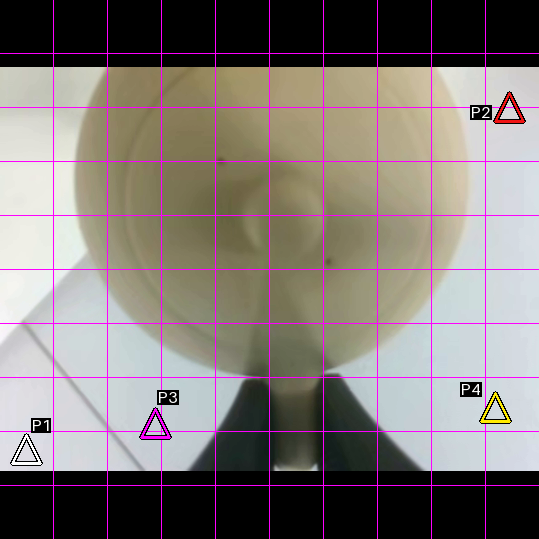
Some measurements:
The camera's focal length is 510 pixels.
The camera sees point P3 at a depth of 38.5 cm.
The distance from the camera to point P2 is 30.1 cm.
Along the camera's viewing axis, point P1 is 41.3 cm out.
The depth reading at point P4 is 34.1 cm.
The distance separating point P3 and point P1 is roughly 11.6 cm.
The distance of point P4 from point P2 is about 19.0 cm.
